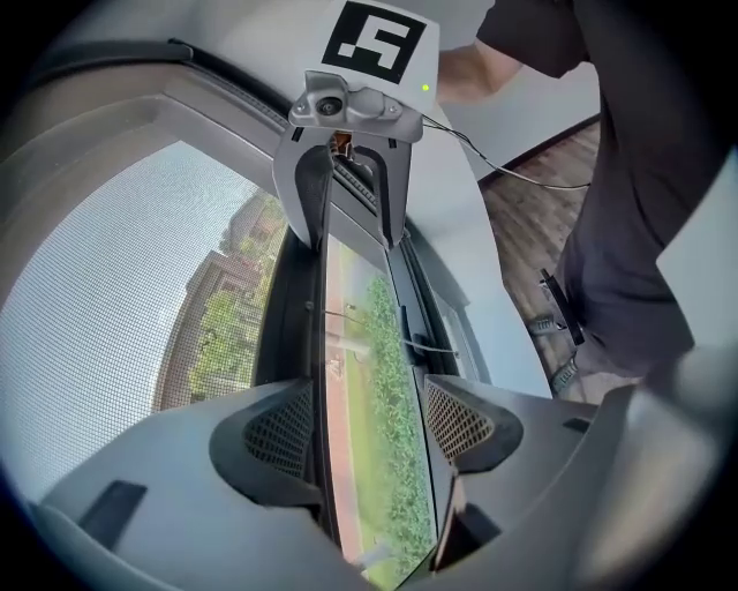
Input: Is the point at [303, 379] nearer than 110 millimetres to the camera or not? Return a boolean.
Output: True
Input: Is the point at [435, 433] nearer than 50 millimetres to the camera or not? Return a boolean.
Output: False
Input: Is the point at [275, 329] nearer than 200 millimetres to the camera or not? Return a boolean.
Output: True
